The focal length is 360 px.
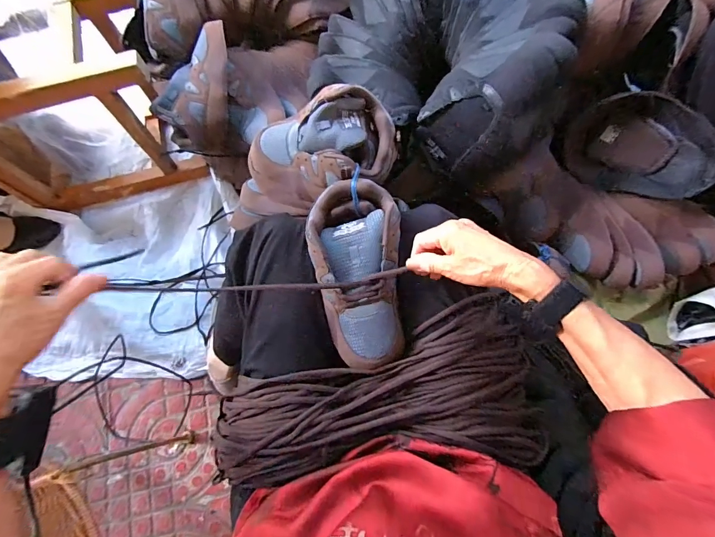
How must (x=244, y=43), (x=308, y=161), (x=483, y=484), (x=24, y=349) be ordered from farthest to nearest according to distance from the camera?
(x=244, y=43) → (x=308, y=161) → (x=483, y=484) → (x=24, y=349)

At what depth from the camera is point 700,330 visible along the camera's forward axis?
673 mm

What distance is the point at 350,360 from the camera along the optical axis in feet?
1.369

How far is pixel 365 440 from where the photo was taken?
15.53 inches

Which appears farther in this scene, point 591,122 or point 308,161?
point 591,122

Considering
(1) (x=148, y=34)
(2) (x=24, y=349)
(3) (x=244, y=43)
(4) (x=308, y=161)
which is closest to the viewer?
(2) (x=24, y=349)

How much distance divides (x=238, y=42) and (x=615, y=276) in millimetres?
824

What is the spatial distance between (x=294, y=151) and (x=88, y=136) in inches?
23.01

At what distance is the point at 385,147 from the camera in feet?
1.529

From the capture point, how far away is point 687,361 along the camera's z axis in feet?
2.222

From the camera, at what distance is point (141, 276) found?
797 millimetres

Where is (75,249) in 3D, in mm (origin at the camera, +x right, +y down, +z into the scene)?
(-616, -40, 796)

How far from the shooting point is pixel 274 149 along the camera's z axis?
50.8cm

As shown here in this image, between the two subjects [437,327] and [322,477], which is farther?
[437,327]

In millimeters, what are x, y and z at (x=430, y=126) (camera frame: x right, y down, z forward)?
(112, -217, 558)

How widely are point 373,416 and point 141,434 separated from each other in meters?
0.576

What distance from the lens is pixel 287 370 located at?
0.416 metres

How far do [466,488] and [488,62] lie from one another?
0.551 meters

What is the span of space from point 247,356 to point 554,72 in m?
0.557

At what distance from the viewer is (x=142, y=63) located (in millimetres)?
612

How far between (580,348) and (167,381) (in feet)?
2.501

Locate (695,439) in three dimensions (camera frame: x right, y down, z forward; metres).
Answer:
(0.228, 0.115, 0.241)
